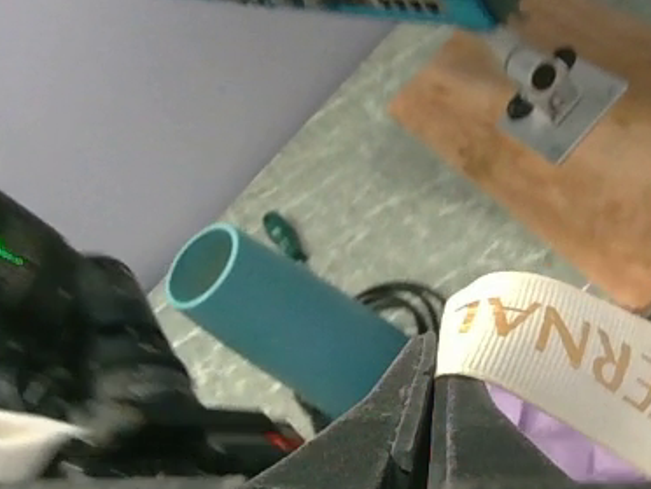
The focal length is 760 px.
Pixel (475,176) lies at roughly 734 mm from the camera.
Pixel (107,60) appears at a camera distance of 911 mm.
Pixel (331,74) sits 1011 mm from the camera.
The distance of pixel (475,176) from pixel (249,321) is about 286 mm.
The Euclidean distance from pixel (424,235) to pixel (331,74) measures 344 mm.
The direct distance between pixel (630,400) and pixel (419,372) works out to 43 mm.
